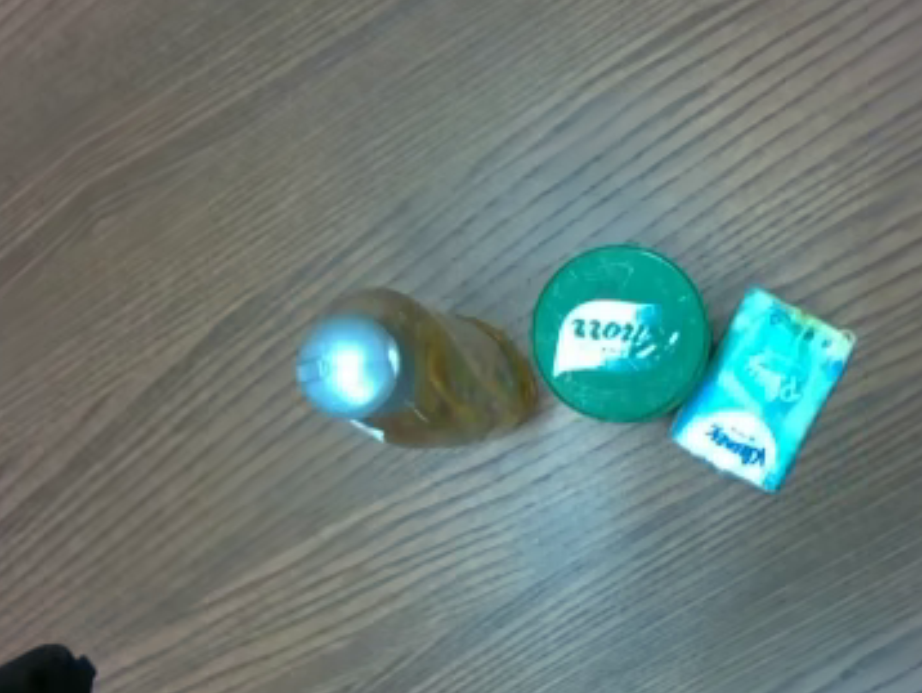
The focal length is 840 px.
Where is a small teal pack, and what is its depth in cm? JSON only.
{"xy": [748, 416], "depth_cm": 34.7}
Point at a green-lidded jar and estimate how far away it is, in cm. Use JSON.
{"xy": [621, 325], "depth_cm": 29.7}
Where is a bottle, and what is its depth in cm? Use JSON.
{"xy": [410, 369], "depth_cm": 24.0}
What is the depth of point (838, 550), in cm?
36.7
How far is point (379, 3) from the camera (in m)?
0.41
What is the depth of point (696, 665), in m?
0.38
